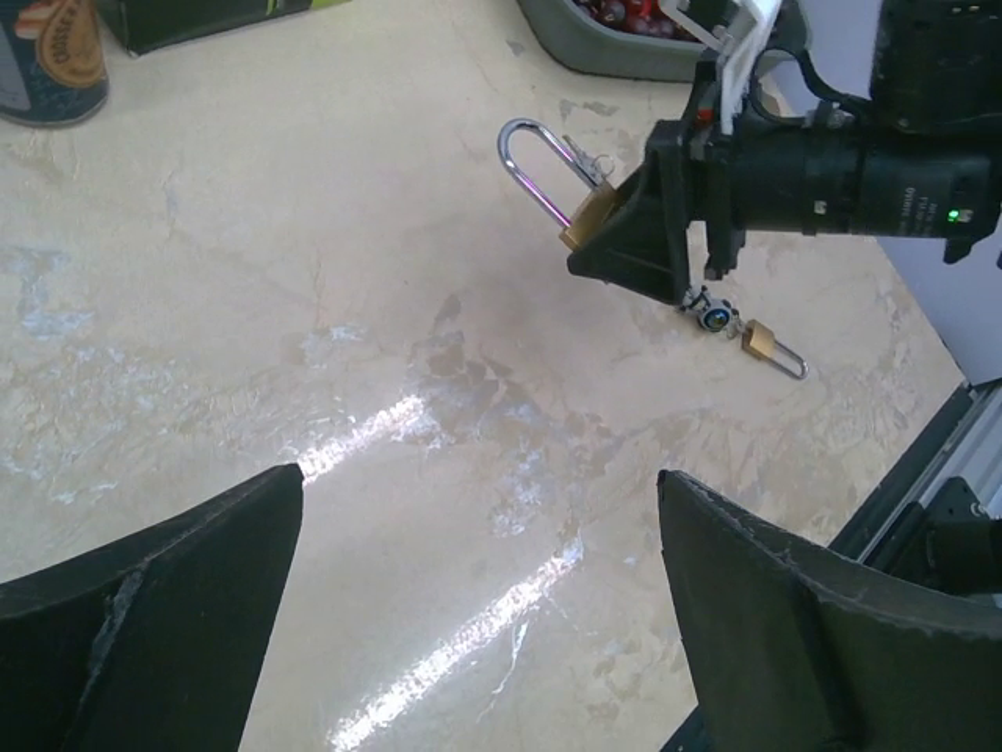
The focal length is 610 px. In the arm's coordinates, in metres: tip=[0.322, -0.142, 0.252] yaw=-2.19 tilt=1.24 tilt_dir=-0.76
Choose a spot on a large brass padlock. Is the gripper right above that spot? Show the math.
Large brass padlock: pixel (600, 204)
Spot straight below the gripper: (334, 561)
Error right in the image ≈ 0.130 m
Error up in the image ≈ 0.218 m
Image right, in the arm's axes = (cos(yaw), sin(yaw)) = (cos(-2.19), sin(-2.19)) = (-0.580, -0.814)
Image up, in the arm's axes = (-sin(yaw), cos(yaw)) = (0.814, -0.580)
Move = error right × image right + error up × image up = 0.130 × (-0.580, -0.814) + 0.218 × (0.814, -0.580) = (0.102, -0.232) m
Target = tip + move = (0.322, -0.142) + (0.102, -0.232) = (0.424, -0.374) m
Length of the move = √(0.102² + (-0.232)²) = 0.253 m
Lined up (within 0.02 m)? 0.253 ≥ 0.02, so no
